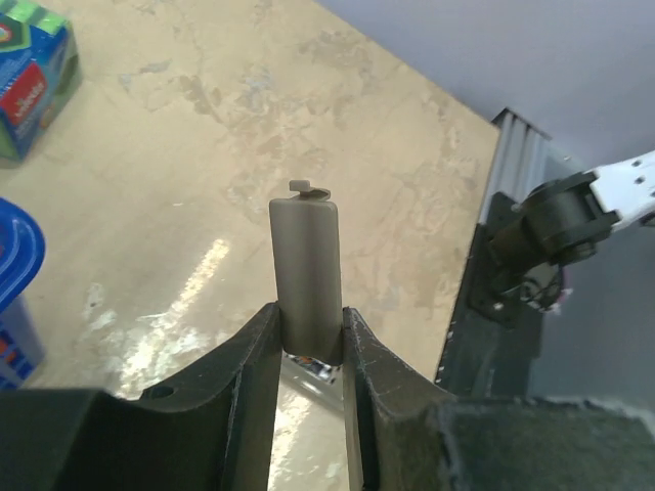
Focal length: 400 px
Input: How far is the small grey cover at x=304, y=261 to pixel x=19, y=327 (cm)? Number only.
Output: 19
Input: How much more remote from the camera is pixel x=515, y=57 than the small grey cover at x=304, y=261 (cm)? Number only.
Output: 48
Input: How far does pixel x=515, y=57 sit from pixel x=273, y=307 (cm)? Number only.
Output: 64
